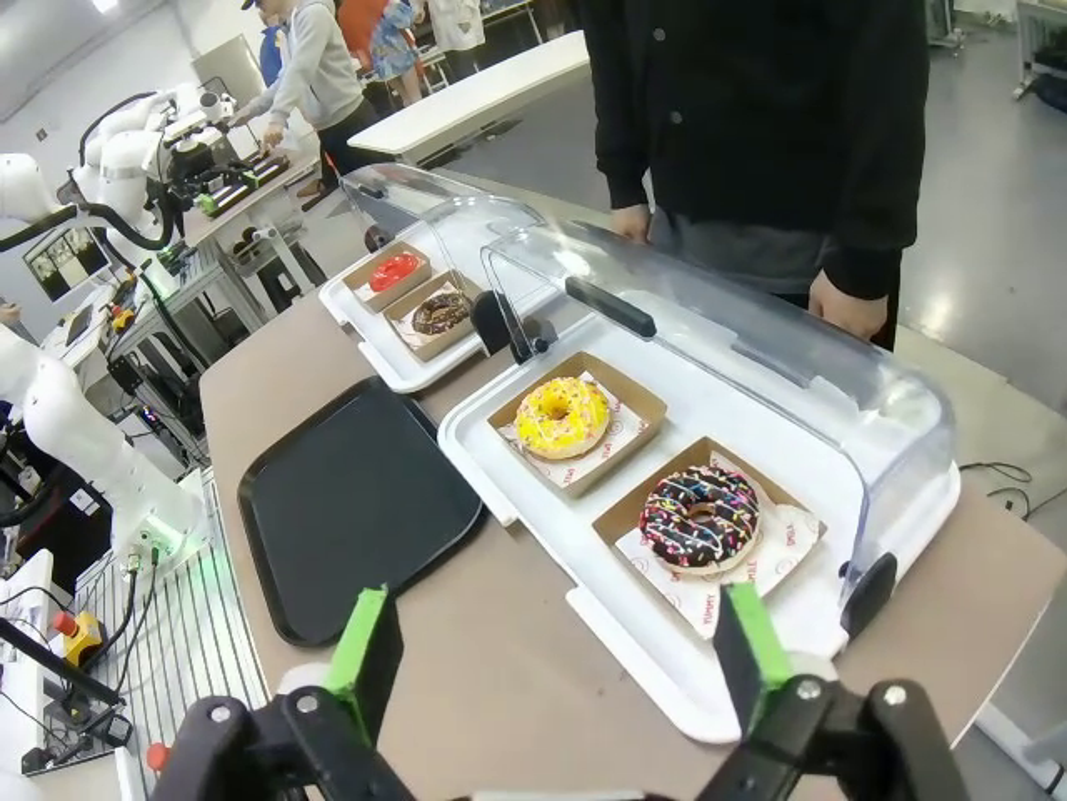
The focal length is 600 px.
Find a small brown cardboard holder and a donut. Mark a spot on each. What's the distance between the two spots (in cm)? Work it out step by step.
Small brown cardboard holder: at (642, 409), depth ~ 57.0 cm
Donut: at (561, 421), depth ~ 57.6 cm
Offset across the image ~ 7.9 cm
Depth offset = 57.6 - 57.0 = 0.6 cm
Straight-line distance = sqrt(offset across the image**2 + depth offset**2) = sqrt(7.9**2 + 0.6**2) = 7.9 cm
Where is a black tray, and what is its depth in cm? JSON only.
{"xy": [354, 501], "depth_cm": 65.7}
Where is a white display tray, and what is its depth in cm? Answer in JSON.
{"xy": [657, 646], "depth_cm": 41.9}
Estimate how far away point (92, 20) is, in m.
3.019
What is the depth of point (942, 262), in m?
1.706
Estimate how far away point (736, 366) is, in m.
0.352
